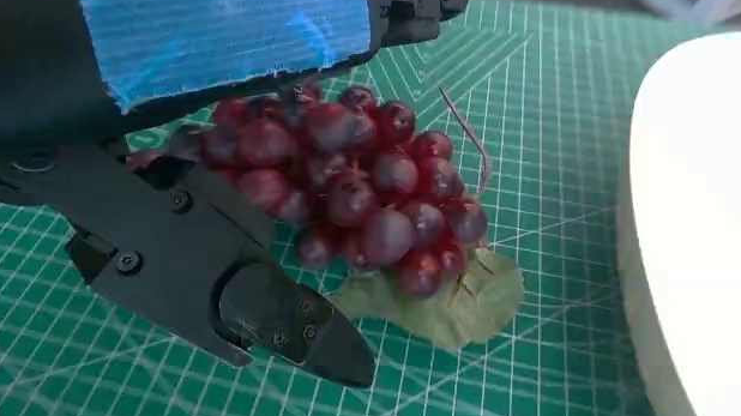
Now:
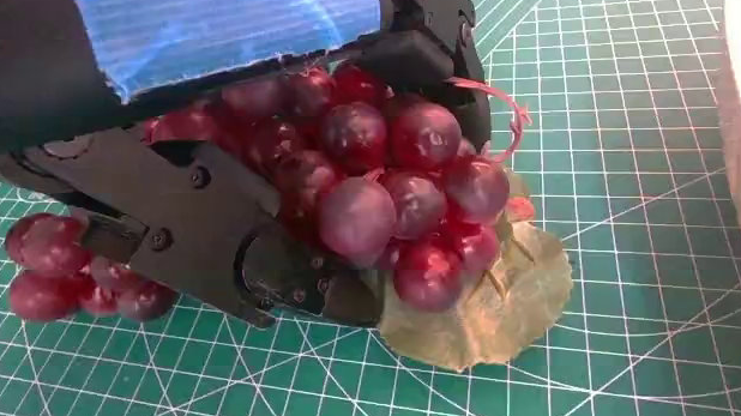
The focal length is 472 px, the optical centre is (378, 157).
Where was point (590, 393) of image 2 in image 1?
[513, 338]
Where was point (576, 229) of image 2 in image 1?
[516, 233]
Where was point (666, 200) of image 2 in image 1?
[576, 223]
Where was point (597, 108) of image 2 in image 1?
[541, 149]
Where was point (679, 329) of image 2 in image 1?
[571, 304]
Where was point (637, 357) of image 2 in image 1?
[544, 319]
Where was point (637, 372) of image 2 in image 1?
[542, 328]
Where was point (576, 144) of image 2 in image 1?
[523, 173]
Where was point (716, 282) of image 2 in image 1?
[598, 279]
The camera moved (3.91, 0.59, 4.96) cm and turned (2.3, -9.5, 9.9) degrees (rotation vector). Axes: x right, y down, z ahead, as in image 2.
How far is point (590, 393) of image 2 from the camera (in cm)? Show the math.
Same point in image 1: (513, 338)
Lens distortion: small
Without the rotation = (513, 338) rotated by (-2.3, 9.5, -9.9) degrees = (640, 338)
Disparity in y = 338 - 393 = -55 px
Pixels from centre = 338 - 157 = 181 px
Depth = (focal length * move down - pixels from centre * move ahead) / disparity = (472 * 0.59 - 181 * 4.96) / (-55) = (278.48 - 897.76) / (-55) = -619.28 / (-55) = 11.3 cm
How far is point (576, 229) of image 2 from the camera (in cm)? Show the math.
Same point in image 1: (516, 233)
Lens distortion: small
Without the rotation = (516, 233) rotated by (-2.3, 9.5, -9.9) degrees = (621, 225)
Disparity in x = 621 - 576 = 45 px
Pixels from centre = 621 - 378 = 243 px
Depth = (focal length * move right - pixels from centre * move ahead) / disparity = (472 * 3.91 - 243 * 4.96) / 45 = (1845.52 - 1205.28) / 45 = 640.24 / 45 = 14.2 cm
